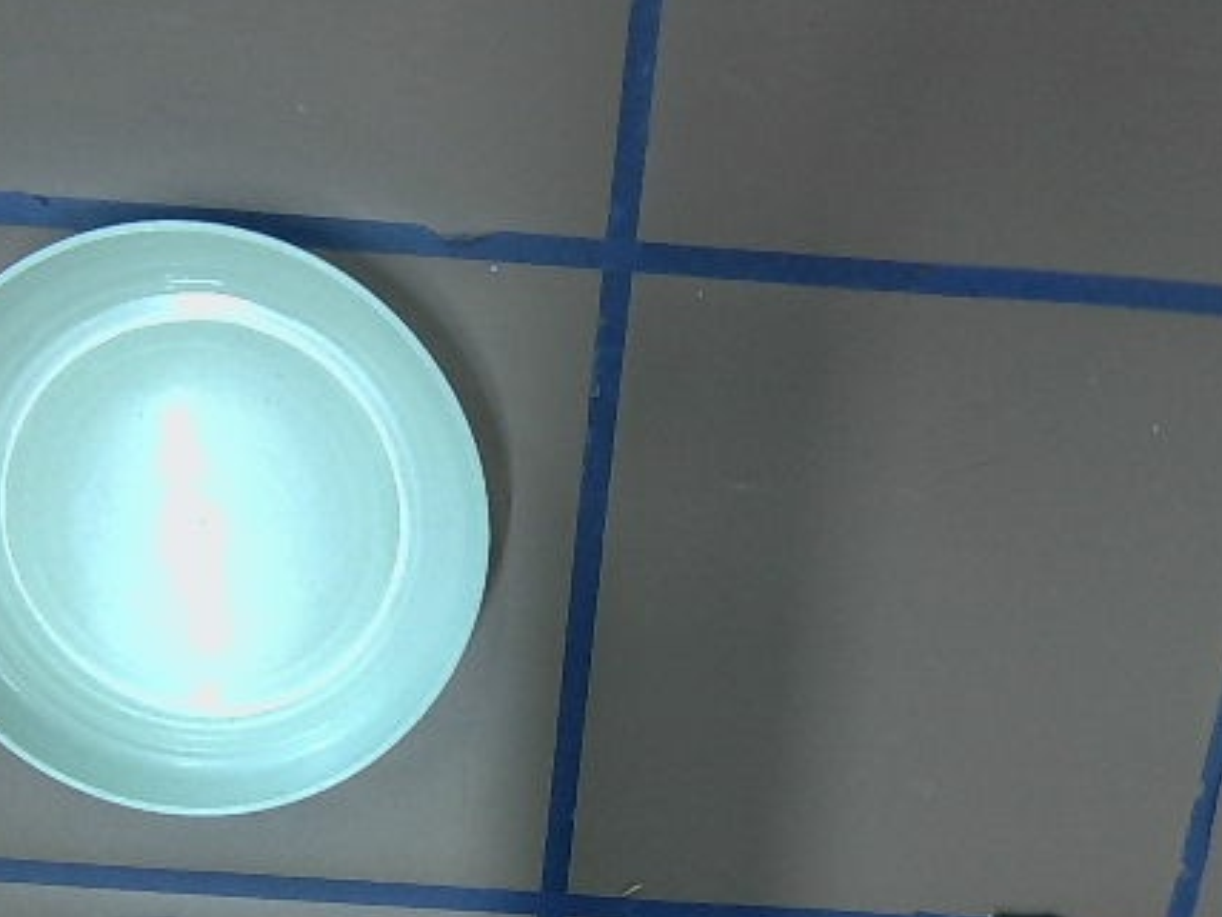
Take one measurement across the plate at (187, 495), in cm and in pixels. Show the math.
Real size ≈ 19.7 cm
Opposite edges: (185, 224), (185, 812)
Apparent size = 812 − 224 = 588 px
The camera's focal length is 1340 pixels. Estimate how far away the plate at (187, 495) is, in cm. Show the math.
Distance from the camera = focal length × real size ÷ apparent size = 1340 × 19.7 ÷ 588 = 44.9 cm
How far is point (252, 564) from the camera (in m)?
0.458
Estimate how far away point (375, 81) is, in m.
0.423
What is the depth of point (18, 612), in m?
0.459
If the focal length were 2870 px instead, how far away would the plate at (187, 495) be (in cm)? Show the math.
Distance from the camera = focal length × real size ÷ apparent size = 2870 × 19.7 ÷ 588 = 96.2 cm
